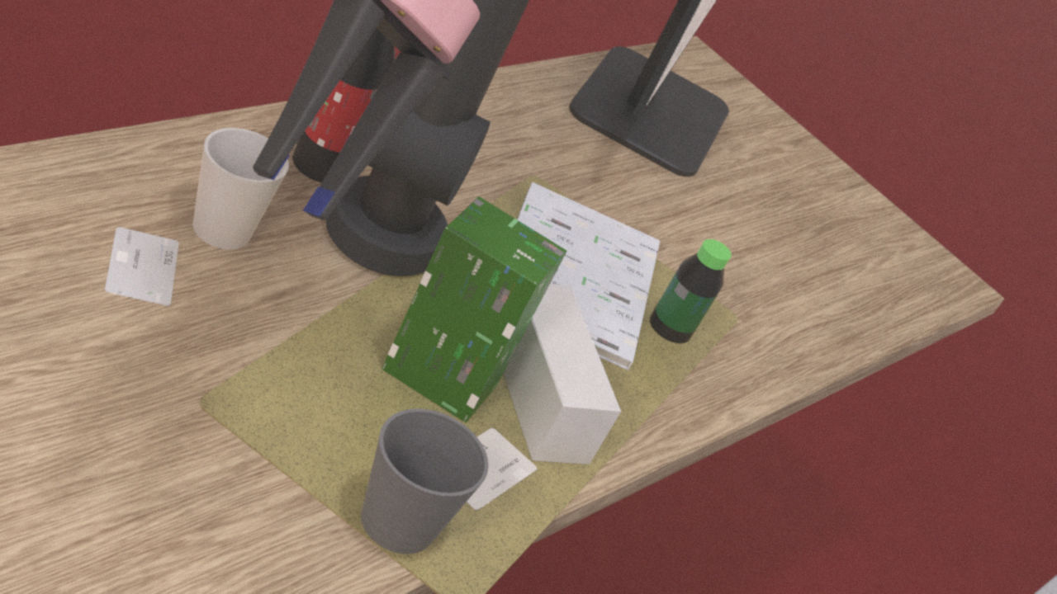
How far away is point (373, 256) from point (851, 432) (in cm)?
154.6

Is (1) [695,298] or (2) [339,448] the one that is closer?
(2) [339,448]

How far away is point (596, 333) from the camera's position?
1400mm

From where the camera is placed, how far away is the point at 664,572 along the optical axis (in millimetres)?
2223

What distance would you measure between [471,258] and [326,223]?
9.93 inches

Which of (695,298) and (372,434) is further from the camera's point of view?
(695,298)

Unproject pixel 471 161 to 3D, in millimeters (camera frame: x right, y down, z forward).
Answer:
(-52, -124, 1341)

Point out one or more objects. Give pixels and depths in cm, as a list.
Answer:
- cup (229, 194): 125.8 cm
- card (142, 266): 124.7 cm

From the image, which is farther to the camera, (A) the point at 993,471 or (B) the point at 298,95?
(A) the point at 993,471

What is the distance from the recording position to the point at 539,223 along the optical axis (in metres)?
1.502

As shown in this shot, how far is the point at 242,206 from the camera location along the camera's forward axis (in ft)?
4.162

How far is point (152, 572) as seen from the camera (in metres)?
1.021

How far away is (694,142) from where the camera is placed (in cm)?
176.5

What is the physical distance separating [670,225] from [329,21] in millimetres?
828

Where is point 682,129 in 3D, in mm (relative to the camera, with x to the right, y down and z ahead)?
(186, -203, 1778)

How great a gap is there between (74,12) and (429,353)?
1773 mm

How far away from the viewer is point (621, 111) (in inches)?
68.98

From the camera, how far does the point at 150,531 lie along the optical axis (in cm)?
104.6
